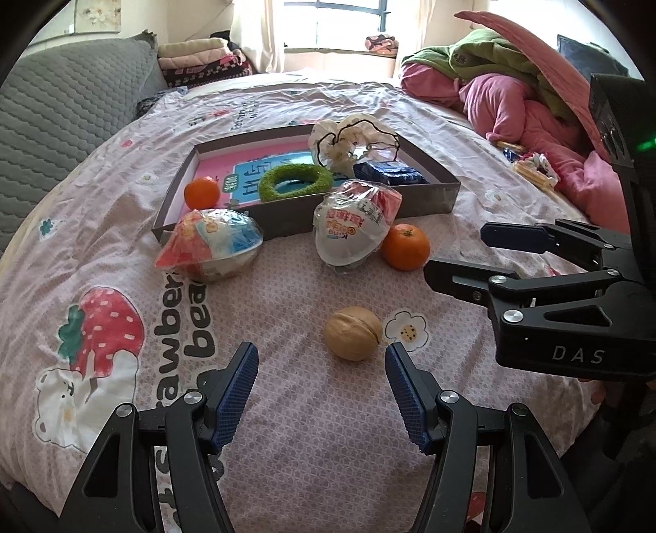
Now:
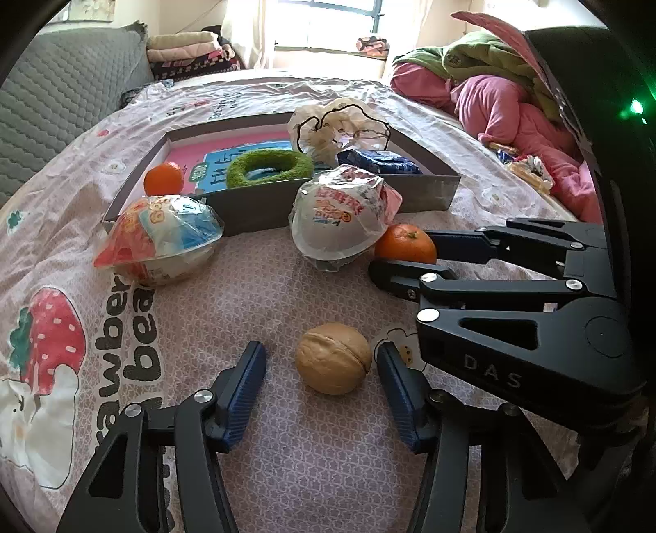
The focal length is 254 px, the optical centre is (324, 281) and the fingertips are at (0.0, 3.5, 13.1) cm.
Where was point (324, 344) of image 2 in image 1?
[346, 321]
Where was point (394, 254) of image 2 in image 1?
[396, 251]
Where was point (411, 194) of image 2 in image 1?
[417, 200]
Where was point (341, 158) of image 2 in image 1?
[356, 169]
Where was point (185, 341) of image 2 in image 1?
[236, 324]
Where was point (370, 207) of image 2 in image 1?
[370, 217]
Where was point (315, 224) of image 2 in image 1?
[329, 240]
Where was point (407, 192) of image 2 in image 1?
[414, 199]
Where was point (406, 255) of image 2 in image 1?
[406, 251]
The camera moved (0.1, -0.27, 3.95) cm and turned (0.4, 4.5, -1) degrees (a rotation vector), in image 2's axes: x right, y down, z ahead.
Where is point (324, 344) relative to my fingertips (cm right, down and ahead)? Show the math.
Match in image 1: (346, 321)
Lens distortion: small
Corrected for the turn = (346, 321) rotated by (-0.4, -4.5, 1) degrees = (325, 323)
Disparity in y = 323 - 344 = -21 px
Pixels from centre = 323 - 281 = 42 px
Depth = (focal length · move down - pixels from centre · move ahead) / disparity = (254 · (-0.27) - 42 · 3.95) / (-21) = (-68.58 - 165.9) / (-21) = -234.48 / (-21) = 11.2 cm
Right of the camera = (x - centre x) · depth / focal length = (324 - 324) · 11.2 / 254 = 0.0 cm
Down from the camera = (y - centre y) · depth / focal length = (344 - 281) · 11.2 / 254 = 2.8 cm
Offset = (right, down, depth) - fingertips = (0.0, 2.8, 11.2) - (0.0, 3.5, 13.1) = (0.0, -0.7, -1.9) cm
Would closing now pinch that exact spot? maybe
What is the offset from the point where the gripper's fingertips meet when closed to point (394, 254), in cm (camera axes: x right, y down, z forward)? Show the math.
Match in image 1: (396, 251)
Lens distortion: too large to triangulate
Depth ≈ 13.7 cm
Right of the camera = (x - centre x) · depth / focal length = (394 - 324) · 13.7 / 254 = 3.8 cm
Down from the camera = (y - centre y) · depth / focal length = (254 - 281) · 13.7 / 254 = -1.5 cm
Offset = (right, down, depth) - fingertips = (3.8, -1.5, 13.7) - (0.0, 3.5, 13.1) = (3.8, -5.0, 0.6) cm
Would closing now pinch that exact spot? no
